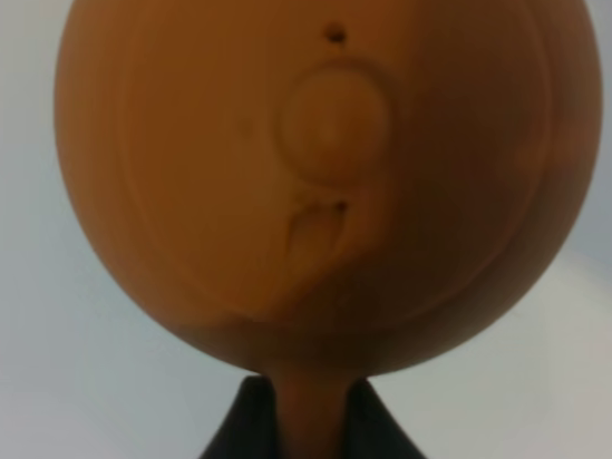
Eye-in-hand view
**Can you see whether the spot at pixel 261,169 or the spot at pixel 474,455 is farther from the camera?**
the spot at pixel 474,455

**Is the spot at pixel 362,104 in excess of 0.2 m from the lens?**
no

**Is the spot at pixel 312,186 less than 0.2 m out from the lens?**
yes

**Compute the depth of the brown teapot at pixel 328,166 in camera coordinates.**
0.092 m

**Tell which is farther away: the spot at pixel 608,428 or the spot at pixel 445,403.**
the spot at pixel 445,403

